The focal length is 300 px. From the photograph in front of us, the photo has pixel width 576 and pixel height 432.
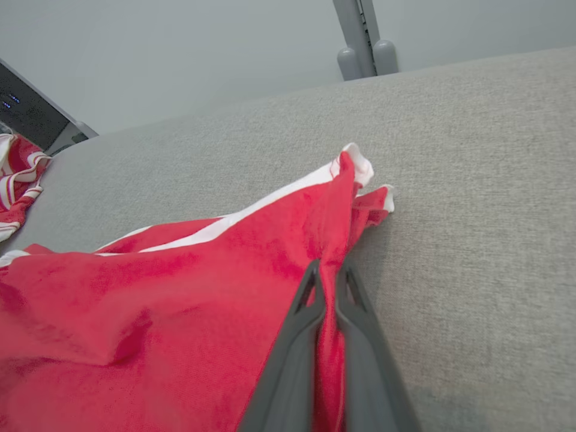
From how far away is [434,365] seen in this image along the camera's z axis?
11.4 cm

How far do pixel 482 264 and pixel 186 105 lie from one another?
889 millimetres

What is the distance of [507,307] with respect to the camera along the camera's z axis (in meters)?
0.114

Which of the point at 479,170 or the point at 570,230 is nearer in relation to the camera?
the point at 570,230

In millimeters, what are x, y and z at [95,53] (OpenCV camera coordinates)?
(-480, -405, 821)

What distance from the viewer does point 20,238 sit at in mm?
396

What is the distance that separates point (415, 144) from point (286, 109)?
14.4cm

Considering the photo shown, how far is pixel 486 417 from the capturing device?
97mm

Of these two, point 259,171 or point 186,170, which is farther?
point 186,170

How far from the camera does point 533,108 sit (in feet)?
0.561

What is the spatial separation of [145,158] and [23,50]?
859 millimetres

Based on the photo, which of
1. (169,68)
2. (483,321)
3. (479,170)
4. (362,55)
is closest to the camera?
(483,321)

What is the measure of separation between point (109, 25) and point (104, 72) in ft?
0.557

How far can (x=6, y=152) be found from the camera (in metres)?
0.496

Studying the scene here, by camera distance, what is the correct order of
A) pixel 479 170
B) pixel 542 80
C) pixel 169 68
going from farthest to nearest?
pixel 169 68 > pixel 542 80 > pixel 479 170

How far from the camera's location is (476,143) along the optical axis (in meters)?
0.173

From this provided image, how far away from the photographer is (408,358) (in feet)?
0.395

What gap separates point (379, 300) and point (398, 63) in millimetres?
567

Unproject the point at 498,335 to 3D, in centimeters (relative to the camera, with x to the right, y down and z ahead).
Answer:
(8.8, 5.0, 11.0)

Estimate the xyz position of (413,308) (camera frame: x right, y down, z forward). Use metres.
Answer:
(0.059, 0.044, 0.132)

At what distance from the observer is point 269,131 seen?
282 millimetres

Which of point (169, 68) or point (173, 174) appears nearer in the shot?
point (173, 174)

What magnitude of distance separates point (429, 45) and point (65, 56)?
909 millimetres
